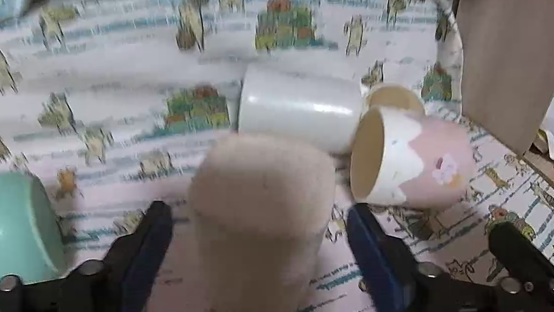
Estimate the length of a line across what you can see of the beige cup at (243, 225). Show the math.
Actual size ~ 5.7 cm
Edges: (189, 215), (322, 241)
Size in the image = sqrt((322 - 189)**2 + (241 - 215)**2) = 136 px
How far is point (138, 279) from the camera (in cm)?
7.3
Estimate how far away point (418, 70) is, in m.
0.432
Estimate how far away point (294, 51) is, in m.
0.332
